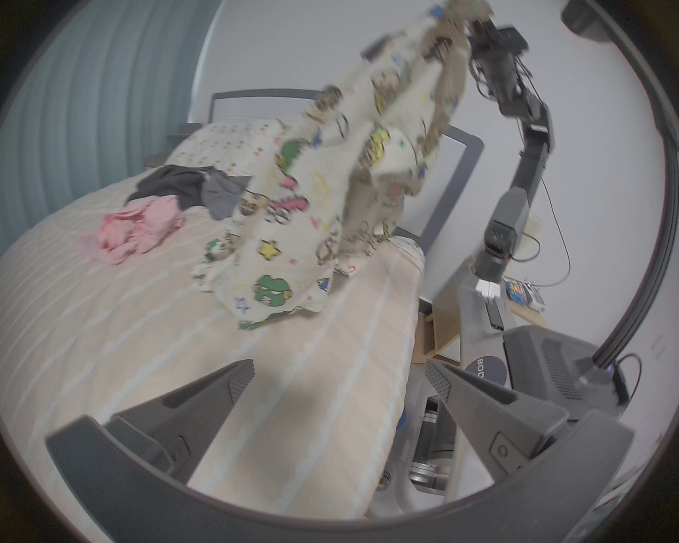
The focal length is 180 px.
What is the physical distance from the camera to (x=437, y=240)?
0.756 meters

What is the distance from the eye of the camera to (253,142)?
24.61 inches

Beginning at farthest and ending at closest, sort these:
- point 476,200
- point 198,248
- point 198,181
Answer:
point 476,200 → point 198,181 → point 198,248

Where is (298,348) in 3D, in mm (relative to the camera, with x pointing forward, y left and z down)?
(261, 61, 117)

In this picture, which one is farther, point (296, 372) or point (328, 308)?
point (328, 308)

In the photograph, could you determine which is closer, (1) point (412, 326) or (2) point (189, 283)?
(2) point (189, 283)

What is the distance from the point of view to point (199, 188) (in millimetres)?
456

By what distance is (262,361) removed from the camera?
0.229m

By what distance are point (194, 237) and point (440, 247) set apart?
2.978 ft

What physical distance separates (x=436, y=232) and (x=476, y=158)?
0.306 metres

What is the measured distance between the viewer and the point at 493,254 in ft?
1.119

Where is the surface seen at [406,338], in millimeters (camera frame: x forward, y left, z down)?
(334, -131, 132)

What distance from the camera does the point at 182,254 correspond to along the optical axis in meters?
0.326

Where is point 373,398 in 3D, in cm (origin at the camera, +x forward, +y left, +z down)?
(22.9, -5.1, 18.4)

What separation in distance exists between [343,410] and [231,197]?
0.605 m

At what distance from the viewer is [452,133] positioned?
0.453m

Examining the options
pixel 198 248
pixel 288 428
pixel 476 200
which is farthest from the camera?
pixel 476 200

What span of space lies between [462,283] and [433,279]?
0.508 metres

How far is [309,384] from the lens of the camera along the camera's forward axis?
22.5cm

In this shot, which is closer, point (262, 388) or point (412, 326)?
point (262, 388)

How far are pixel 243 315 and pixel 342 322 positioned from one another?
168mm

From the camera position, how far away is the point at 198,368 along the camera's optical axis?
0.621ft

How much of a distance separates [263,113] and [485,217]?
1.124m
